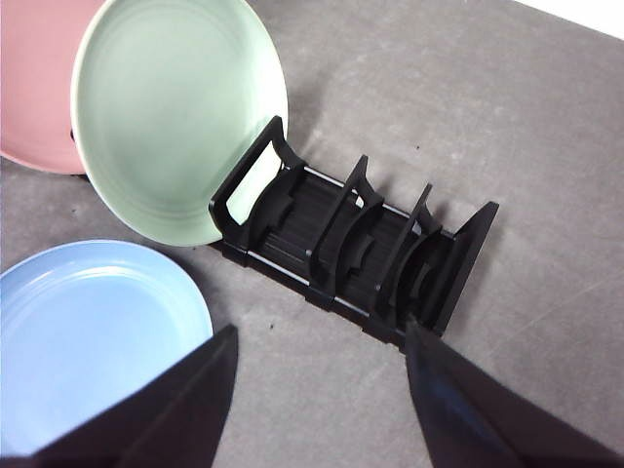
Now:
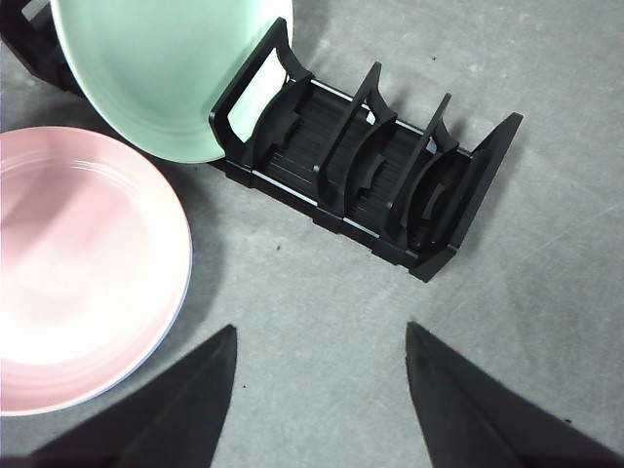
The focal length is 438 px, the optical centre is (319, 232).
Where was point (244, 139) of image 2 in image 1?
[240, 222]
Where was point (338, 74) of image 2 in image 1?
[330, 161]
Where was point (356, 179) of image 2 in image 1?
[346, 259]
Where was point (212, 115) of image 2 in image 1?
[211, 203]
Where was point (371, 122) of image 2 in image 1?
[360, 205]
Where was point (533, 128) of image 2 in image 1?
[513, 210]
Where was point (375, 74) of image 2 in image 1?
[363, 165]
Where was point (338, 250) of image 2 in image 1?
[330, 328]
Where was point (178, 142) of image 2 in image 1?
[179, 226]
